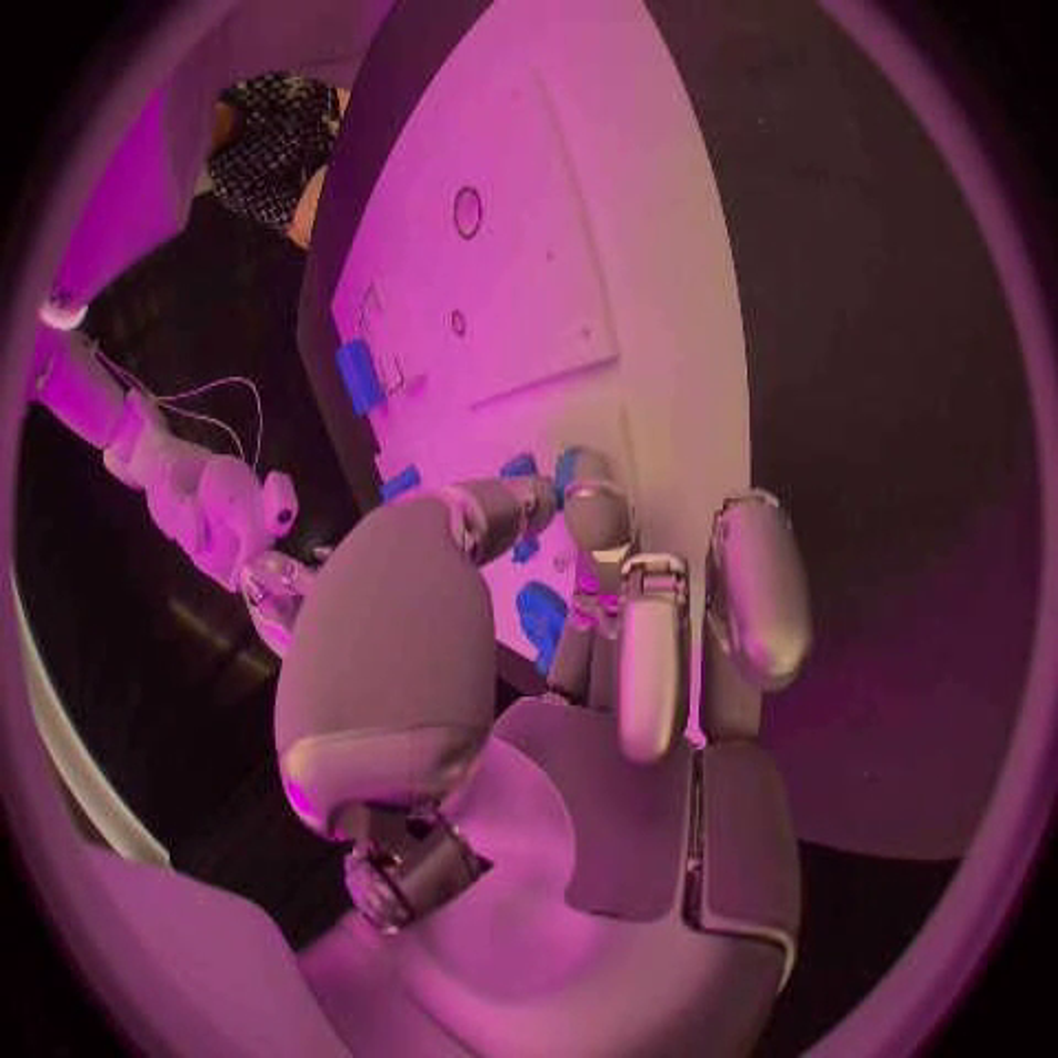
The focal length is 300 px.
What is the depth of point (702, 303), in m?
0.084
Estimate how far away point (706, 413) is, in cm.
10.1
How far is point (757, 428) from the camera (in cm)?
9.0
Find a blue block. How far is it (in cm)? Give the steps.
Location: (364, 391)
Edges: (348, 342), (370, 407)
Apparent size = √((370 - 348)² + (407 - 342)²) = 69 px
Physical size ≈ 5.8 cm
Distance = focal length × physical size / apparent size = 300 × 5.8 / 69 = 25.2 cm
